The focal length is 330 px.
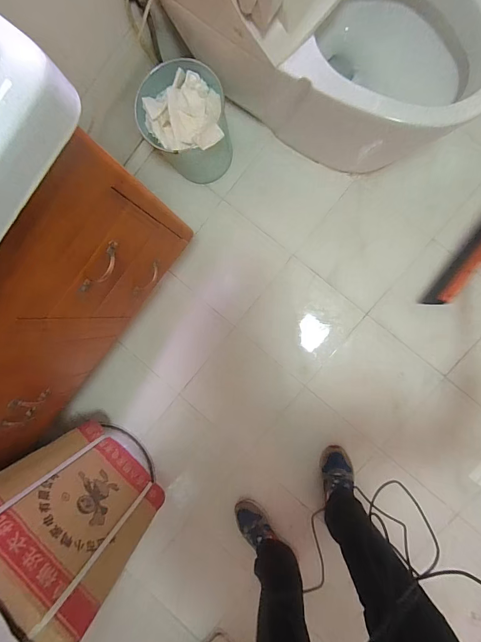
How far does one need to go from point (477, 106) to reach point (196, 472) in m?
1.232

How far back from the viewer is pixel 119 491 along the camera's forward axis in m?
0.884

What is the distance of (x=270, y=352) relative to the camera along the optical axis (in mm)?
1099

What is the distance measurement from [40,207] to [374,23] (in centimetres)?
88.9

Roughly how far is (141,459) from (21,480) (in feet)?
1.473

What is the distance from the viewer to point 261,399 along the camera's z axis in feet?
3.660

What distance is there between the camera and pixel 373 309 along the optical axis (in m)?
1.036

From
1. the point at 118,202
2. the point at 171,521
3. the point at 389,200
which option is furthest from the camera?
the point at 171,521

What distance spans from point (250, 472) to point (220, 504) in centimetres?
15.6

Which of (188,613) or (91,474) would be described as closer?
(91,474)

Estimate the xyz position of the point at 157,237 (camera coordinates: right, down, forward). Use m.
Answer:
(-0.167, -0.168, 0.667)

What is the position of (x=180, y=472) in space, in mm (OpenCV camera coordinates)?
(-207, 524, 1142)

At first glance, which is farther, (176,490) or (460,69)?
(176,490)

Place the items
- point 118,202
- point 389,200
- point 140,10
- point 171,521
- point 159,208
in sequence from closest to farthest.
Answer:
point 118,202
point 159,208
point 140,10
point 389,200
point 171,521

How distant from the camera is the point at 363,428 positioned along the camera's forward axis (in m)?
1.052

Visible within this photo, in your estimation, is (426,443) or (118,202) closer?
(118,202)

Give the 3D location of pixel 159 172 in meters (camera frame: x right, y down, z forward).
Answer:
(-0.265, -0.484, 1.073)

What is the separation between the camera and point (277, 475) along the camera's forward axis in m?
1.105

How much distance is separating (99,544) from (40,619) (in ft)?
0.541

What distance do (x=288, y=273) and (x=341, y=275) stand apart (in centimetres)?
16.7

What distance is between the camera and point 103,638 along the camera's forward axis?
917mm

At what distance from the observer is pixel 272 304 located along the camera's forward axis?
1.089 m

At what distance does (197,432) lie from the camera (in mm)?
1149
